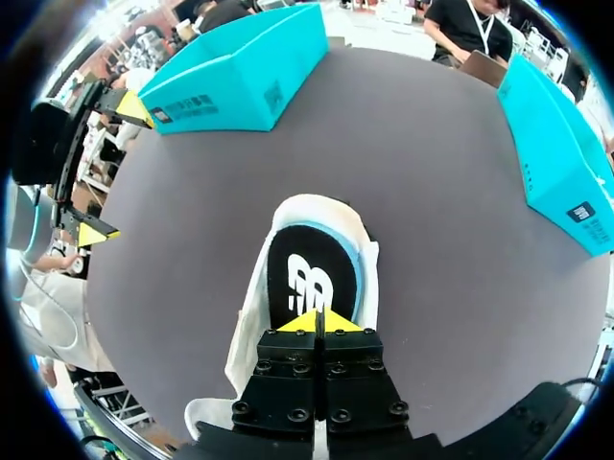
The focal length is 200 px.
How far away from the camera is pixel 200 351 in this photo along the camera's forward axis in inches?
8.08

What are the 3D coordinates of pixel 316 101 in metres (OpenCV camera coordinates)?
(-0.008, -0.217, 0.273)

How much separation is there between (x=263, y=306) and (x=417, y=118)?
310 mm

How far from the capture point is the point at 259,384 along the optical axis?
5.4 cm

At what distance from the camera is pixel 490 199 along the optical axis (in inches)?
7.68

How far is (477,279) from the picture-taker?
17.8 cm

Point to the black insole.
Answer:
(310,279)

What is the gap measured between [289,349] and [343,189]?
0.189 m

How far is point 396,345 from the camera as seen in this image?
0.583 ft

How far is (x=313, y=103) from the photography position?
0.894ft

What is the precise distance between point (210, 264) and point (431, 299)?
265 millimetres

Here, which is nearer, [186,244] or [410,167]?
[410,167]

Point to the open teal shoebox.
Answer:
(240, 72)

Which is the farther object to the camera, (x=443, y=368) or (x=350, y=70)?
(x=350, y=70)

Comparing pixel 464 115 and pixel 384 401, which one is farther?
pixel 464 115

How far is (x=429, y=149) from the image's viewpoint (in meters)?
0.224

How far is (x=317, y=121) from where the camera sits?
0.856 feet

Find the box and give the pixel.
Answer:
(561, 162)

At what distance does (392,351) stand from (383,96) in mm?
357

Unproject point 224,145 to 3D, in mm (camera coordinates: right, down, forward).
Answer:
(-157, -148, 280)
